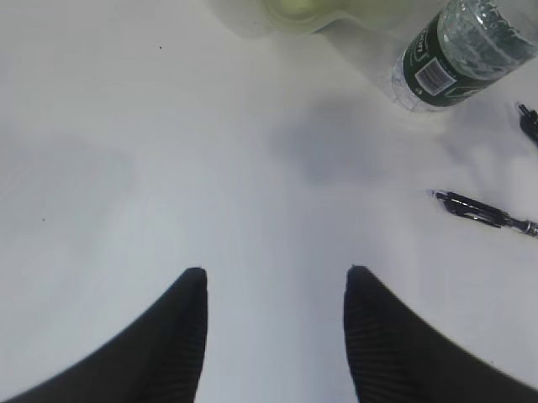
Question: how far left or right do the fingers have to go to be in line with the pen at (483, 214)
Answer: 16.7 cm right.

Question: What forward distance along the gripper's axis separates the fingertips from the pen at (483, 214)?
Answer: 20.1 cm.

